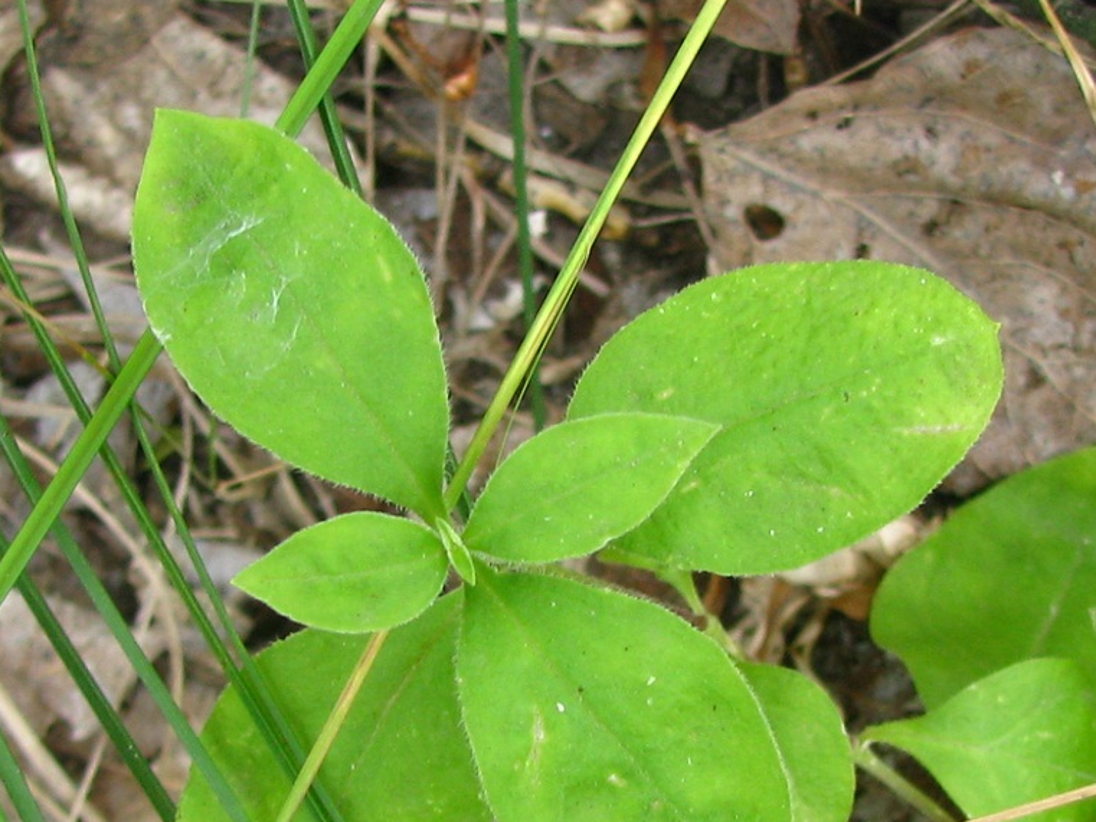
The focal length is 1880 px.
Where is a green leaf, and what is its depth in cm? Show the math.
Pixel: (800, 405)
Endpoints: (568, 418), (995, 341)
Size in the image = sqrt((995 - 568)^2 + (418 - 341)^2) = 434 px
Real size: about 4.1 cm
Depth = focal length * real size / size in the image = 1880 * 4.1 / 434 = 17.8 cm
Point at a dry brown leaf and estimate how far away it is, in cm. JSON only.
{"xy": [977, 223], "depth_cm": 23.8}
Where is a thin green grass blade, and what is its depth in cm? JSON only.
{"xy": [25, 544], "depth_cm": 18.2}
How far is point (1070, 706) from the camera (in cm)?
19.7
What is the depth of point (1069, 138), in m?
0.234
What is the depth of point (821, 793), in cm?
19.2
